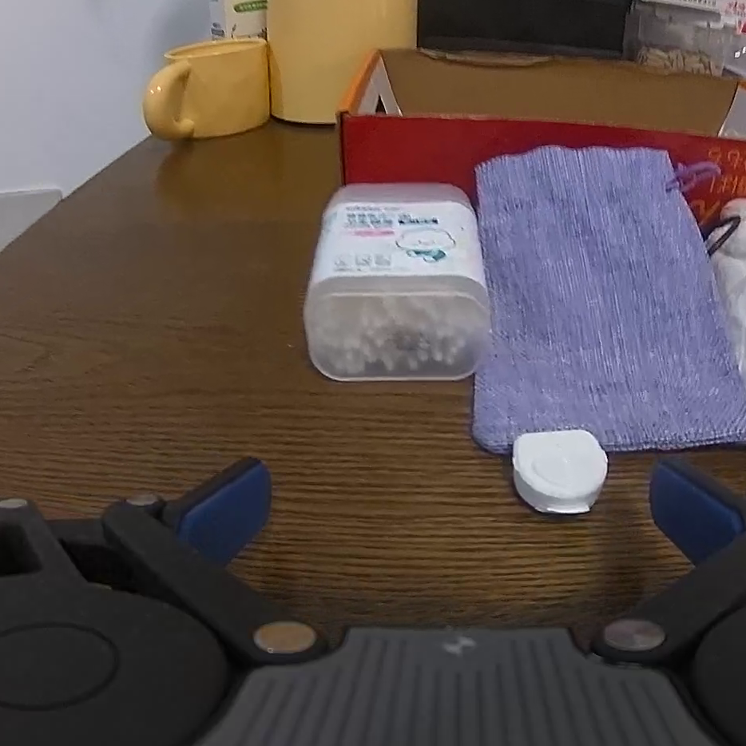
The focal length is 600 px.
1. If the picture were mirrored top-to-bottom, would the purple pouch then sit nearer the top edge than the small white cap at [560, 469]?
no
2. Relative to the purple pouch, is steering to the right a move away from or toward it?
toward
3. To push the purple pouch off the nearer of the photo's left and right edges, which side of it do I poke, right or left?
left
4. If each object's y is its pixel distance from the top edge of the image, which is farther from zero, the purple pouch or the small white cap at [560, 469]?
the small white cap
